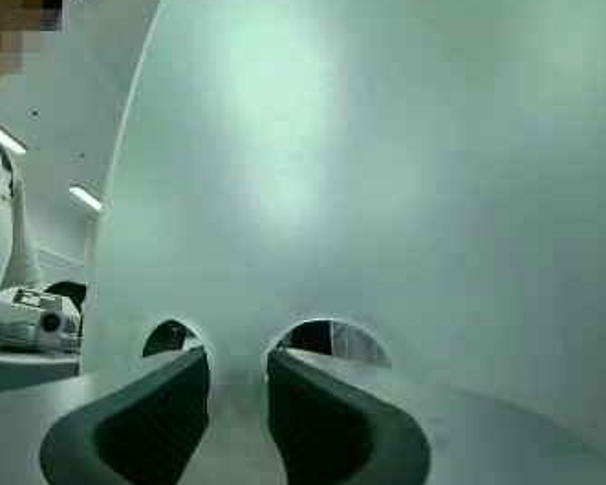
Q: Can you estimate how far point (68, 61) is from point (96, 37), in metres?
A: 0.43 metres
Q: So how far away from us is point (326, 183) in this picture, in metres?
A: 0.13 metres
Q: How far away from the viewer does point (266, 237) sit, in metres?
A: 0.13 metres
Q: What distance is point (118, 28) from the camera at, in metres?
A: 1.68 metres
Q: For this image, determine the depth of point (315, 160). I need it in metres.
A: 0.13 metres
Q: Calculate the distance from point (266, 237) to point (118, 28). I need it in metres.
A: 2.94 metres
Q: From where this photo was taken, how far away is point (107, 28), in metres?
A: 1.63 metres
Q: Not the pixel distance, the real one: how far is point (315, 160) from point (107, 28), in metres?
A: 2.94 metres
